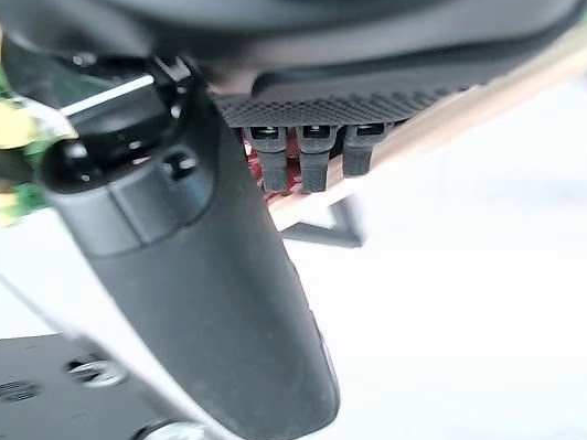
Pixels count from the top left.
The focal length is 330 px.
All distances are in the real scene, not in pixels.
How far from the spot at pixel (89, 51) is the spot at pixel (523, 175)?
~58.6 centimetres
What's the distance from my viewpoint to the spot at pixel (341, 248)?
~64.6 centimetres
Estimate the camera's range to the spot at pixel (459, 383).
~50.6 centimetres
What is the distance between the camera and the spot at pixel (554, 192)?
~48.2 centimetres
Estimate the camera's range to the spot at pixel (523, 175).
~50.5 centimetres
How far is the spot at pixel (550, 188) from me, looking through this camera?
~48.6 centimetres
